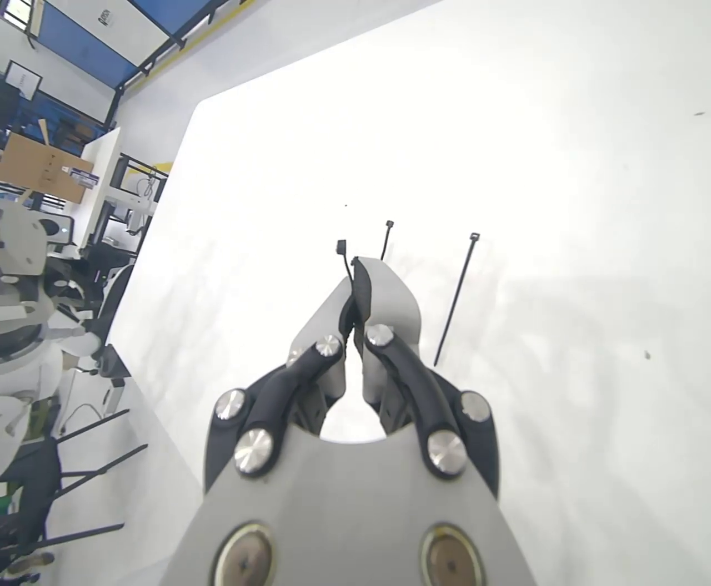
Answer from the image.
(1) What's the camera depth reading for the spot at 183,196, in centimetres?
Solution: 50.0cm
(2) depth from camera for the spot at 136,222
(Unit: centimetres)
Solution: 245.1cm
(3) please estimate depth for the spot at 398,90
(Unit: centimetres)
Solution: 25.5cm
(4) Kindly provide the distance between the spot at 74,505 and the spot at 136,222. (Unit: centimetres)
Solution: 285.6cm
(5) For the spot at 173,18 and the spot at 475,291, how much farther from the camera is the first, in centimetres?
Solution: 219.0cm
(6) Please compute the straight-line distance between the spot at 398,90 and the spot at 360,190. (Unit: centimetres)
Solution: 10.9cm
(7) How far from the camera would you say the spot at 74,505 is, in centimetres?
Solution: 236.2cm
